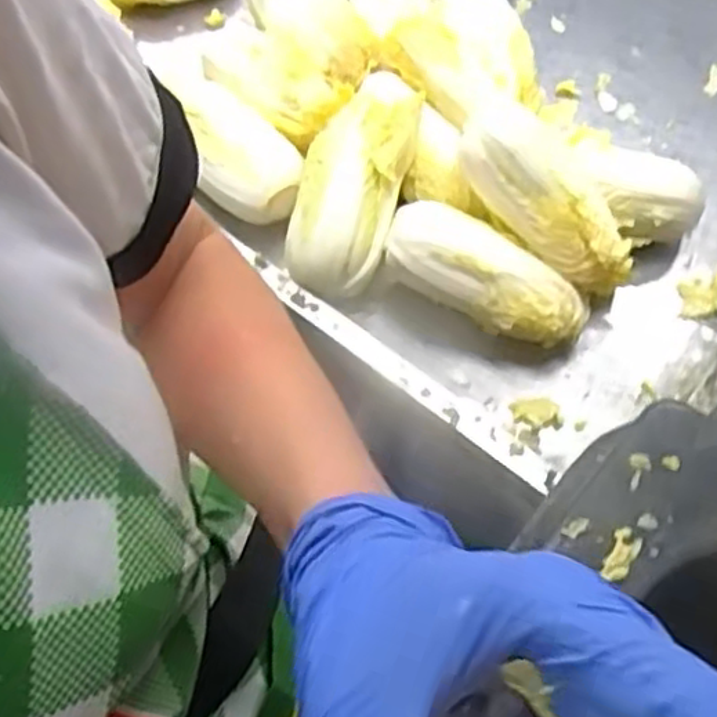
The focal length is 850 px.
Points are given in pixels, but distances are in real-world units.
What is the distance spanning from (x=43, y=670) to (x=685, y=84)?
748mm

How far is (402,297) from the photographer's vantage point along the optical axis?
0.693 m

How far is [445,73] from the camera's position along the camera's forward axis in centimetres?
66.1

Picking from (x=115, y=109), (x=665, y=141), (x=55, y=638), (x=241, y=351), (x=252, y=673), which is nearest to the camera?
(x=55, y=638)

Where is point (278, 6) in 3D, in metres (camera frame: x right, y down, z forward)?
(-0.069, -0.305, 0.733)

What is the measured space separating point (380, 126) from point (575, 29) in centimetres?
29.8

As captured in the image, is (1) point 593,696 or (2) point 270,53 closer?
(1) point 593,696

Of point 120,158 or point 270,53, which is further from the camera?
point 270,53

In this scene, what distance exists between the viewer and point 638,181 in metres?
0.659

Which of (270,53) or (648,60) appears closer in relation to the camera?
(270,53)

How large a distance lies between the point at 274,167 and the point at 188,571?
0.442m

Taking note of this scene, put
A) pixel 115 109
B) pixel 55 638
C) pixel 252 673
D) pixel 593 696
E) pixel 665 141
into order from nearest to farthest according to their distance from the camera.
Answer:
1. pixel 593 696
2. pixel 55 638
3. pixel 115 109
4. pixel 252 673
5. pixel 665 141

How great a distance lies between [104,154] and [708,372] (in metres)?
0.505

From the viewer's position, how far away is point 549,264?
0.635 m

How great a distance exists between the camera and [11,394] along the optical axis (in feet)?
0.764

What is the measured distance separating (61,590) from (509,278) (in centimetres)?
42.6

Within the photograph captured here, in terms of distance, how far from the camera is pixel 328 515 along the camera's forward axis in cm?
25.1

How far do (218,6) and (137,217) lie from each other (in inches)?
23.09

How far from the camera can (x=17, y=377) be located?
233mm

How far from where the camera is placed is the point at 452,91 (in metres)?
0.668

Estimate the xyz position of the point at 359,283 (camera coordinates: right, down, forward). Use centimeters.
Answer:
(0.1, -5.7, 64.8)

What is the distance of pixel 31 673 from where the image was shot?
0.778ft

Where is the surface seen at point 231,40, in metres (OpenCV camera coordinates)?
(-0.104, -0.260, 0.695)
